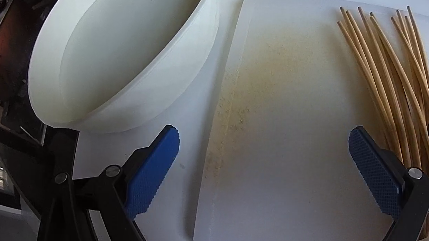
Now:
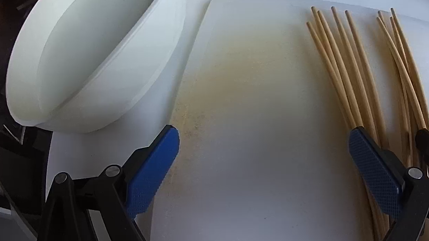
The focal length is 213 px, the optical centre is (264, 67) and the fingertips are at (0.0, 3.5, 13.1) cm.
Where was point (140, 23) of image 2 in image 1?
[189, 24]
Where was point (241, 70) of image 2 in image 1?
[280, 66]
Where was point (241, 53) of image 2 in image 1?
[278, 50]
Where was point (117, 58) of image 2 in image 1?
[166, 57]
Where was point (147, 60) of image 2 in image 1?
[190, 58]
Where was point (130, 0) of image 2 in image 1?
[160, 0]
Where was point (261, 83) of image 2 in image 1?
[299, 79]
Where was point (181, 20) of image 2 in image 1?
[217, 19]
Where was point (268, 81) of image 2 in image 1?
[307, 77]
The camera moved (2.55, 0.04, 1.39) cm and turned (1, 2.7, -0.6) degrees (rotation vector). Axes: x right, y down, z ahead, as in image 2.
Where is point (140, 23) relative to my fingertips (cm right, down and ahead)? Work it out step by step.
In image 1: (189, 24)
Lens distortion: too large to triangulate
Depth by eye ≈ 12.4 cm
Right of the camera ≈ -8.4 cm
Down from the camera ≈ -3.0 cm
Offset = (right, down, depth) - fingertips = (-8.4, -3.0, 12.4) - (0.0, 3.5, 13.1) = (-8.4, -6.5, -0.7) cm
Between the fingers? no
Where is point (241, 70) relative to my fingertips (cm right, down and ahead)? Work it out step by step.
In image 1: (280, 66)
Lens distortion: small
Without the rotation = (280, 66) rotated by (-1, -2.7, 0.6) degrees = (270, 70)
Parallax in x = 270 - 241 = 29 px
Pixels from centre = 270 - 264 = 6 px
Depth = (focal length * move right - pixels from centre * move ahead) / parallax = (213 * 2.55 - 6 * 1.39) / 29 = (543.15 - 8.34) / 29 = 534.81 / 29 = 18.4 cm
Right of the camera = (x - centre x) * depth / focal length = (241 - 264) * 18.4 / 213 = -2.0 cm
Down from the camera = (y - centre y) * depth / focal length = (70 - 67) * 18.4 / 213 = 0.3 cm
Offset = (right, down, depth) - fingertips = (-2.0, 0.3, 18.4) - (0.0, 3.5, 13.1) = (-2.0, -3.2, 5.3) cm
Between the fingers? no
